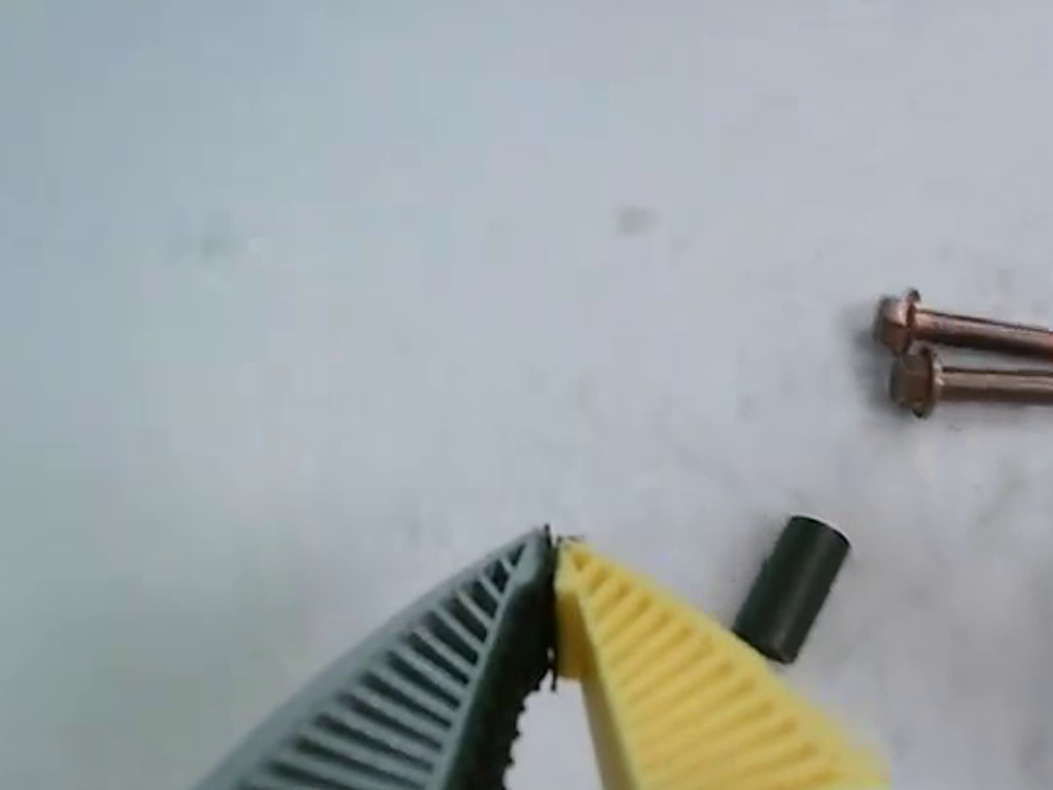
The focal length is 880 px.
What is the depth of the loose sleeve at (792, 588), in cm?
21.4
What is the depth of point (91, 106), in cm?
35.9
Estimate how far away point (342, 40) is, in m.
0.360
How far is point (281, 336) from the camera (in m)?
0.294
